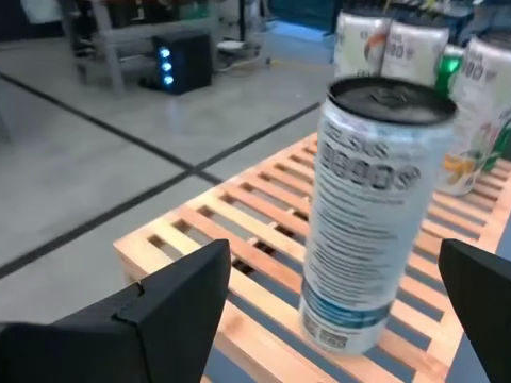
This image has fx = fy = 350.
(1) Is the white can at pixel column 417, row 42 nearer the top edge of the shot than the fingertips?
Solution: Yes.
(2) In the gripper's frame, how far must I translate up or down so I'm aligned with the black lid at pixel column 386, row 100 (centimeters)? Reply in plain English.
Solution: The gripper's vertical error to the black lid at pixel column 386, row 100, expressed in its own frame, is 4.3 cm up.
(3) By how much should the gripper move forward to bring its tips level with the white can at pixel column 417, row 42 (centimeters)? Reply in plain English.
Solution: The along-axis distance from the fingertips to the white can at pixel column 417, row 42 works out to 24.9 cm.
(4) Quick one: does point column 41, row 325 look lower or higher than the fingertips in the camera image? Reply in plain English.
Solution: Point column 41, row 325 is lower in the camera image.
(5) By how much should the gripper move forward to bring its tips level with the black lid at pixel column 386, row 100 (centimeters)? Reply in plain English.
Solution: The along-axis distance from the fingertips to the black lid at pixel column 386, row 100 works out to 5.7 cm.
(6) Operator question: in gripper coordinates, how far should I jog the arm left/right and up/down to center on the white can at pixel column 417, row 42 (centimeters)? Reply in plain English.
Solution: In the end effector's frame, pointing the fingers straight at the white can at pixel column 417, row 42 calls for a shift of 9.5 cm to the right and 8.0 cm up.
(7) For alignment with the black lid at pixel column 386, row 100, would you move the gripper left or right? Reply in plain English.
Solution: Horizontally, the black lid at pixel column 386, row 100 is offset from the gripper to the right.
